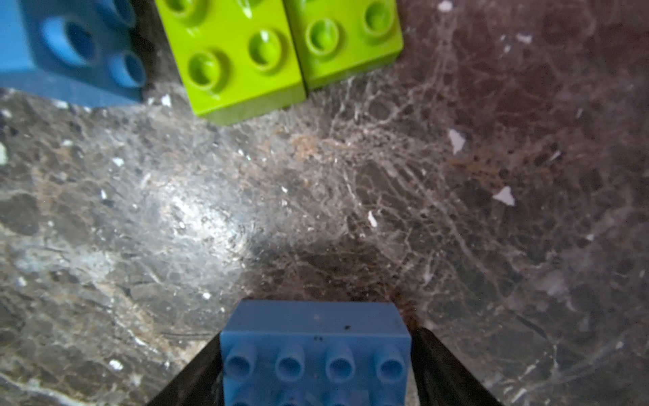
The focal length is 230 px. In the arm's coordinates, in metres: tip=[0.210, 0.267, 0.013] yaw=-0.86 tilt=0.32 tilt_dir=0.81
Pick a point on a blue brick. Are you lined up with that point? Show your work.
Blue brick: at (305, 353)
Spot straight below the gripper: (319, 340)
Offset right in the image ≈ -0.004 m
Offset up in the image ≈ 0.010 m (as if seen from straight overhead; perspective puts the point's pixel below the landing spot)
Image right, in the arm's axes = (cos(yaw), sin(yaw)) = (cos(-0.86), sin(-0.86)) = (0.652, -0.758)
Image up, in the arm's axes = (-sin(yaw), cos(yaw)) = (0.758, 0.652)
Move = offset right × image right + offset up × image up = -0.004 × (0.652, -0.758) + 0.010 × (0.758, 0.652) = (0.005, 0.010) m
New position = tip + move = (0.210, 0.267) + (0.005, 0.010) = (0.215, 0.277) m
Distance to move = √(0.005² + 0.010²) = 0.011 m
Lined up (within 0.02 m)? 0.011 < 0.02, so yes
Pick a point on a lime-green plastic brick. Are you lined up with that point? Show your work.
Lime-green plastic brick: at (231, 41)
Spot straight below the gripper: (319, 340)
Offset right in the image ≈ -0.023 m
Offset up in the image ≈ 0.096 m
Image right, in the arm's axes = (cos(yaw), sin(yaw)) = (cos(-0.86), sin(-0.86)) = (0.652, -0.758)
Image up, in the arm's axes = (-sin(yaw), cos(yaw)) = (0.758, 0.652)
Move = offset right × image right + offset up × image up = -0.023 × (0.652, -0.758) + 0.096 × (0.758, 0.652) = (0.058, 0.080) m
New position = tip + move = (0.210, 0.267) + (0.058, 0.080) = (0.268, 0.347) m
Distance to move = √(0.058² + 0.080²) = 0.099 m
Lined up (within 0.02 m)? 0.099 ≥ 0.02, so no
